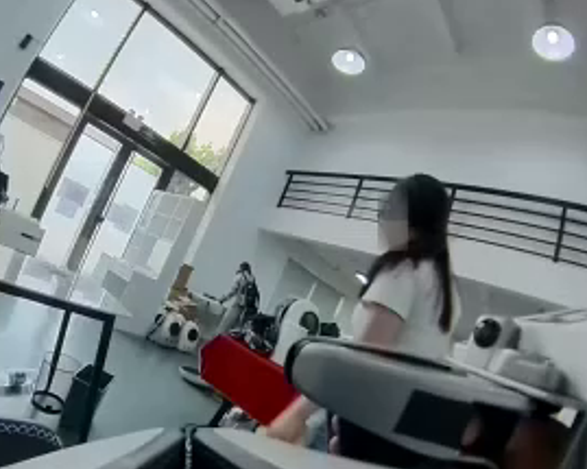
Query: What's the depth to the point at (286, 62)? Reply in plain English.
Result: The camera sees the point at (286, 62) at a depth of 5.90 metres.
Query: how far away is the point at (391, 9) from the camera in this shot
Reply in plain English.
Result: The depth of the point at (391, 9) is 4.89 metres.
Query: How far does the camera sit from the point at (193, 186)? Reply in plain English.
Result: In this image, the depth of the point at (193, 186) is roughly 5.54 metres.
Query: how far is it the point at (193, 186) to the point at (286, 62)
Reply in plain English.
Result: The Euclidean distance from the point at (193, 186) to the point at (286, 62) measures 2.89 metres.
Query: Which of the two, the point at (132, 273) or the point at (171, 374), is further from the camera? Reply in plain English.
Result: Of the point at (132, 273) and the point at (171, 374), the one farther from the camera is the point at (132, 273).
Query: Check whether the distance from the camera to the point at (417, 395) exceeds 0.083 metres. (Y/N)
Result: Y
